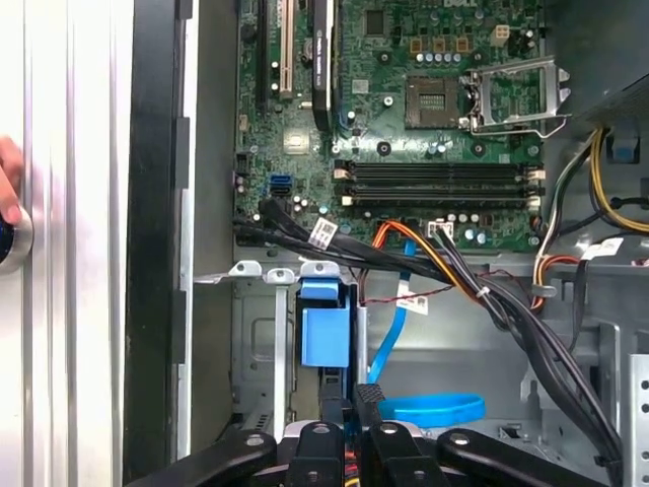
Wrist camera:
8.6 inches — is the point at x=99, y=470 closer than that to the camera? No.
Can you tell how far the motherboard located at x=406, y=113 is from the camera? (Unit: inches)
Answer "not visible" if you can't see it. 12.9
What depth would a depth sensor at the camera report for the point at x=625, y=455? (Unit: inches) 7.0
